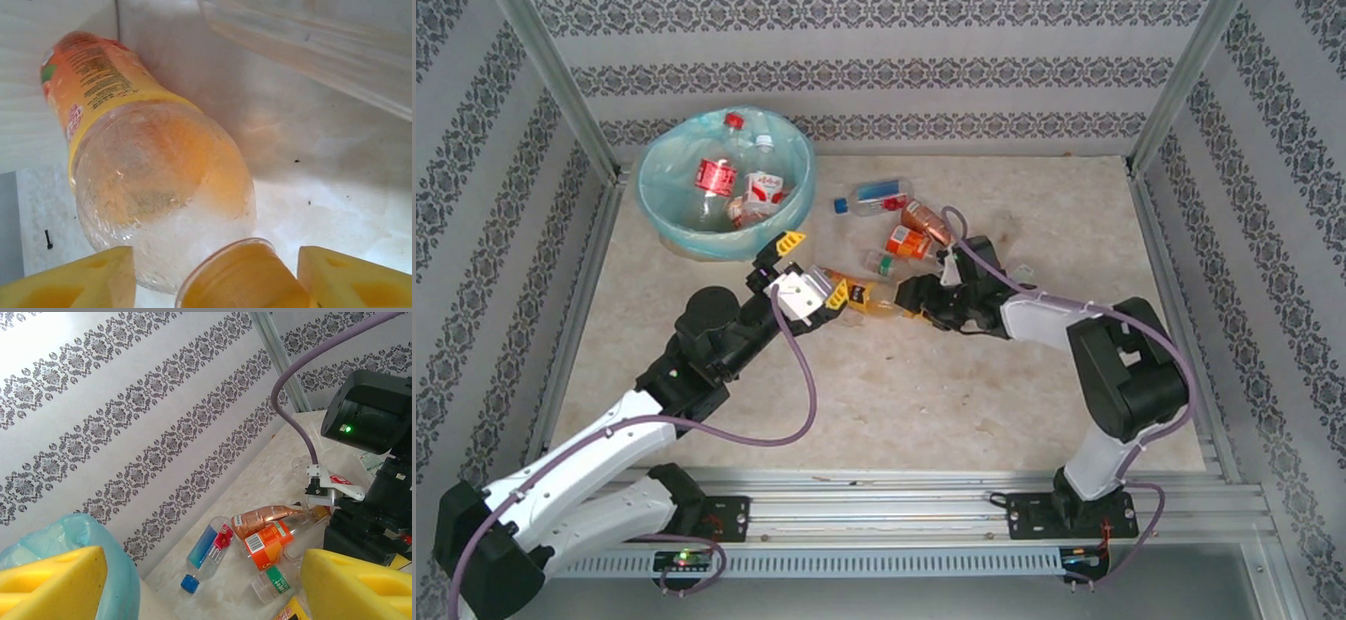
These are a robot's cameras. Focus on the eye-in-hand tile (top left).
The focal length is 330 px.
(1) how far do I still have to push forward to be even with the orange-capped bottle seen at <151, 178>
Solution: 0.5 inches.
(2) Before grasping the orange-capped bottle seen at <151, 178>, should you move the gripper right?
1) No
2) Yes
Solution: 1) No
